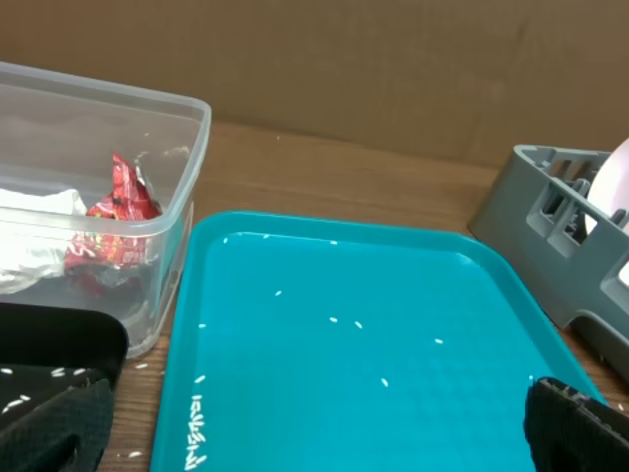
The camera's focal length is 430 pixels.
**the red wrapper seen at [108, 255] less than 40 centimetres from the end effector fingertips
(yes/no)**
yes

